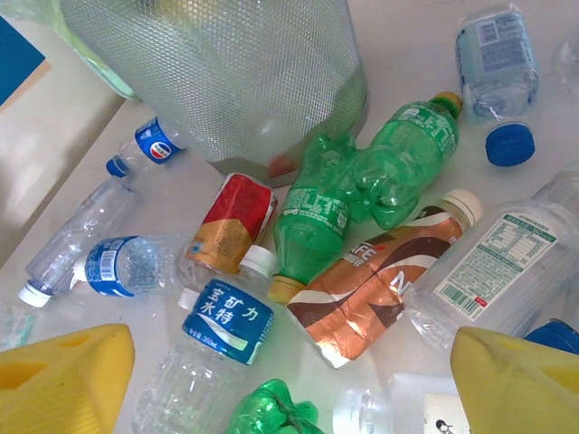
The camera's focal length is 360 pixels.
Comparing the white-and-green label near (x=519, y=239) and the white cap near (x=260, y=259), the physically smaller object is the white cap.
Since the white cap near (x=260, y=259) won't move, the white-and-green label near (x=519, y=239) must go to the left in the image to meet it.
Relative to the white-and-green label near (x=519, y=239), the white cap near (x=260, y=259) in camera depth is farther.
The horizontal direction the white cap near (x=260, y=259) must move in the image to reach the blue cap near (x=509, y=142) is right.
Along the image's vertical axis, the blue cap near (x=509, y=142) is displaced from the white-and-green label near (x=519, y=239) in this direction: up.
